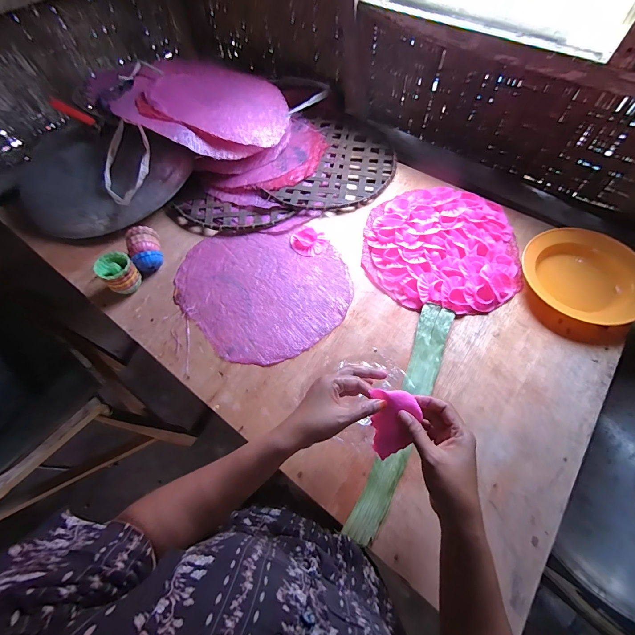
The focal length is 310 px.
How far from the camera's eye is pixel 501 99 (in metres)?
0.732

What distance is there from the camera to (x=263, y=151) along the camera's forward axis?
0.790m

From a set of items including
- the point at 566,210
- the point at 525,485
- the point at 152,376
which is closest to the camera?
the point at 525,485

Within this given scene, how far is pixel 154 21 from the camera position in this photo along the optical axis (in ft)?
3.611

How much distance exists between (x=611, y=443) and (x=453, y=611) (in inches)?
20.42

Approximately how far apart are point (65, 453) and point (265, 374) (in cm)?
99.1

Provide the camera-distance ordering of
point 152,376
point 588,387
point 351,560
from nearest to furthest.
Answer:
point 351,560
point 588,387
point 152,376

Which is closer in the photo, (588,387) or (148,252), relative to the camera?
(588,387)

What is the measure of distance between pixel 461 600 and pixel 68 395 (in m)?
0.976

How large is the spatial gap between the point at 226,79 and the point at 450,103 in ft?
1.925

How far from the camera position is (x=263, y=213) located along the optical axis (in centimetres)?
72.9

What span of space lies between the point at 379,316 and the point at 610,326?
41.9 centimetres

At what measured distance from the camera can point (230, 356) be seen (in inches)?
22.84

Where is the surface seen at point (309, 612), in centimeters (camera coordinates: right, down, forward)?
(-0.7, 24.6, 26.1)

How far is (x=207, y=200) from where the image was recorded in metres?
0.768

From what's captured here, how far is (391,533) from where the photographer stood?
44.3 cm

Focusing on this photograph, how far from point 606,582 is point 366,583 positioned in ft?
1.729

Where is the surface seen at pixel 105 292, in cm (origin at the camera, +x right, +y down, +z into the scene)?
(-43.4, -5.2, 64.3)

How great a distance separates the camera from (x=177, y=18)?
1.121 metres

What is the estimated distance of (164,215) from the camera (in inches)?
29.90

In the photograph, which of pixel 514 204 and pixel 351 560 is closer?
pixel 351 560

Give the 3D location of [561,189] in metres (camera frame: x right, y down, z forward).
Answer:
(0.602, -0.315, 0.773)

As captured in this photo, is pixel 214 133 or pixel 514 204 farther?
pixel 514 204
